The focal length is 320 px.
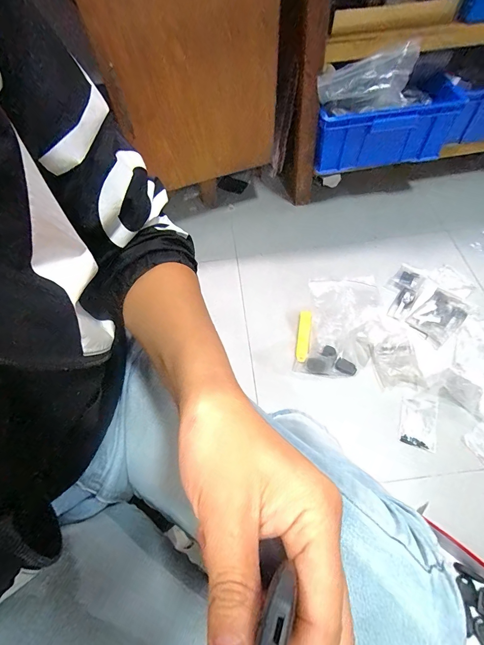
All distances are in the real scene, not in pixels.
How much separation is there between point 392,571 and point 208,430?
0.550 feet

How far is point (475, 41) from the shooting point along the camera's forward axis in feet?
2.347

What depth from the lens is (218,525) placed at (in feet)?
0.389

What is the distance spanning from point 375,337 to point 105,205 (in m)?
0.656

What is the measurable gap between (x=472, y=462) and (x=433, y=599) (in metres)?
0.508

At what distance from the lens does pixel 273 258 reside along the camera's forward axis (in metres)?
0.875

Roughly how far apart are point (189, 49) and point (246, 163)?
0.847 ft

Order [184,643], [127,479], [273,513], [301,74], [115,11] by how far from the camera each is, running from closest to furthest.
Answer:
[273,513]
[184,643]
[127,479]
[115,11]
[301,74]

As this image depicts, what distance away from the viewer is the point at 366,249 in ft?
2.852

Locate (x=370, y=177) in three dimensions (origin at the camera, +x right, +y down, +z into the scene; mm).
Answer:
(387, -436, 973)

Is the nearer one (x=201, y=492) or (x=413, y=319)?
(x=201, y=492)

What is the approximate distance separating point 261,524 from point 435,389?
667 mm

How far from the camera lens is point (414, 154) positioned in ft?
2.740

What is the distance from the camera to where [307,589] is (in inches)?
4.22

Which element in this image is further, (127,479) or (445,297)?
(445,297)

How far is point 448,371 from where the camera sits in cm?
63.6

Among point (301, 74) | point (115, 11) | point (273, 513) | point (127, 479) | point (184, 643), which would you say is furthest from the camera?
point (301, 74)

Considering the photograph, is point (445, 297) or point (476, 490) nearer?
point (476, 490)

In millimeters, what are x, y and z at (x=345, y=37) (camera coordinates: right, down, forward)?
(226, -623, 706)

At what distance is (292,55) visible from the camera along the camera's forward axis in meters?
0.688

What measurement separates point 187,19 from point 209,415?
73.5cm

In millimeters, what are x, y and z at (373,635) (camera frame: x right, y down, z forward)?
(77, 184, 189)

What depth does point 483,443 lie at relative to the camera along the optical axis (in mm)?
614
